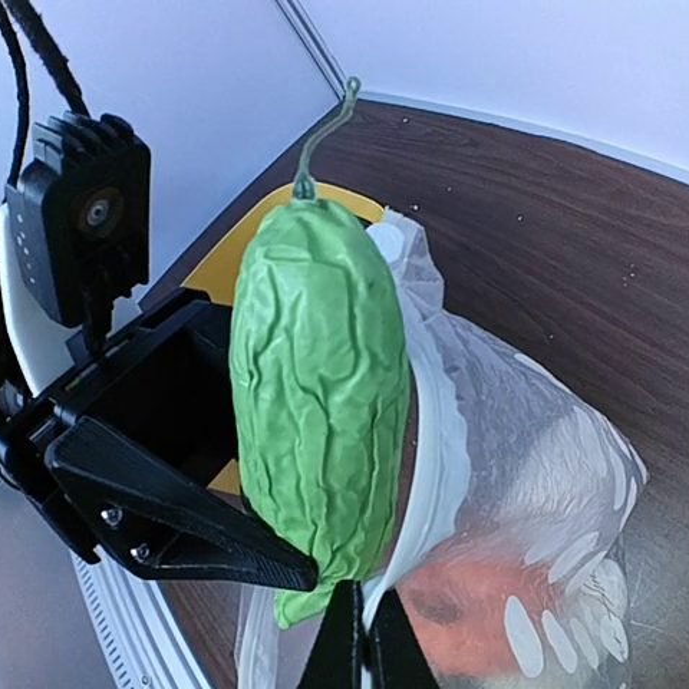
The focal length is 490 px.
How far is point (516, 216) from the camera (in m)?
0.50
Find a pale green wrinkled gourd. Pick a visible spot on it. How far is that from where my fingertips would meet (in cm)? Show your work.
Where the fingertips would meet: pixel (372, 602), depth ≈ 9.2 cm
Pale green wrinkled gourd: pixel (320, 376), depth ≈ 9.3 cm
Forward = object depth - fingertip depth = 9.3 - 9.2 = 0.1 cm
Right of the fingertips ≈ -1.0 cm
Down from the fingertips ≈ -4.8 cm
Distance = √(forward² + right² + down²) = √(0.1² + (-1.0)² + (-4.8)²) = 4.9 cm
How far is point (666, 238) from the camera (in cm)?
40.4
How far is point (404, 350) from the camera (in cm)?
10.1
